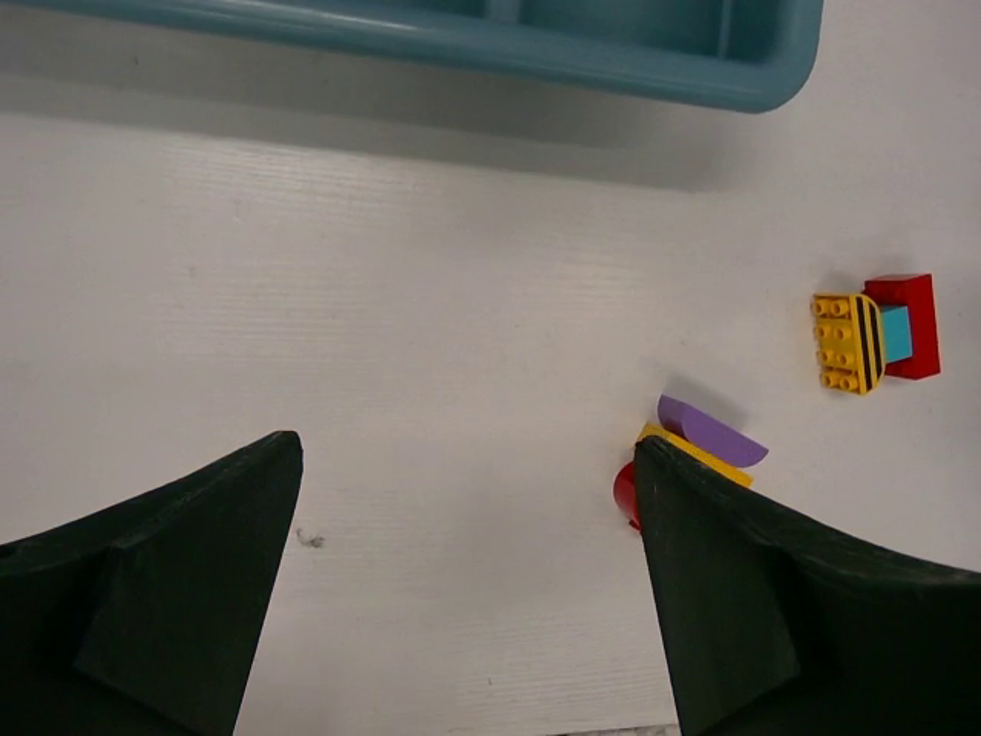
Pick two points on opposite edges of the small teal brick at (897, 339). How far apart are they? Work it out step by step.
Actual size: about 3.2 cm
Endpoints: (894, 307), (900, 359)
Apparent size = sqrt((900 - 894)^2 + (359 - 307)^2) = 52 px
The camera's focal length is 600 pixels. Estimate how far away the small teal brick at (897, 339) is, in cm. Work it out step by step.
Depth = focal length * actual size / apparent size = 600 * 3.2 / 52 = 36.9 cm
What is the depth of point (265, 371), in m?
0.326
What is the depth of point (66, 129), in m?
0.294
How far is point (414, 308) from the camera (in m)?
0.336
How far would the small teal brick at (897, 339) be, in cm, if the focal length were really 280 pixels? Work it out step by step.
Depth = focal length * actual size / apparent size = 280 * 3.2 / 52 = 17.2 cm
